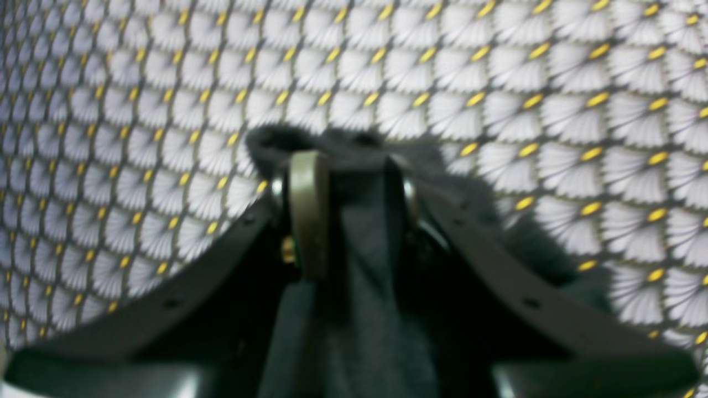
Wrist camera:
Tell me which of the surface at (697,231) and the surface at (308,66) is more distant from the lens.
The surface at (308,66)

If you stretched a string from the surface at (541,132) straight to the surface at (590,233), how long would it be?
About 54 millimetres

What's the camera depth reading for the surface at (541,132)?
About 153 millimetres

